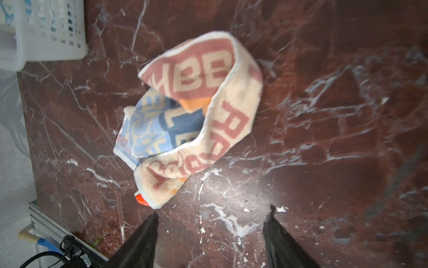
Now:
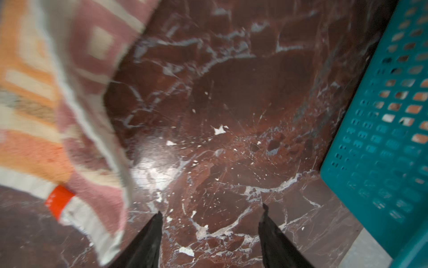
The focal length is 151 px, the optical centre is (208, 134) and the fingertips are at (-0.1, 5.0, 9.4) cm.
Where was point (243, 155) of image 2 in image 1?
[305, 233]
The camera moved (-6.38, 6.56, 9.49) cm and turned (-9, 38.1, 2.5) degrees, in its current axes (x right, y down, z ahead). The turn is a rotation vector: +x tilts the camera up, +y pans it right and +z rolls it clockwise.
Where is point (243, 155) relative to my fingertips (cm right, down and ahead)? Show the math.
In image 1: (305, 233)
Lens distortion: small
Without the rotation = (305, 233) rotated by (9, -38.1, -2.5) degrees = (194, 188)
Shift in x = 194 - 243 = -49 px
Pixels from centre = 194 - 208 = -14 px
Depth = (focal length * move right - pixels from centre * move ahead) / shift = (151 * (-6.38) - (-14) * 9.49) / (-49) = (-963.38 - (-132.86)) / (-49) = -830.52 / (-49) = 16.9 cm
Right of the camera: about 3.8 cm
Down from the camera: about 2.1 cm
Offset = (right, down, depth) - fingertips = (3.8, 2.1, 16.9) - (-0.1, 5.0, 9.4) = (3.9, -2.9, 7.5) cm
Would the fingertips close on that exact spot? no
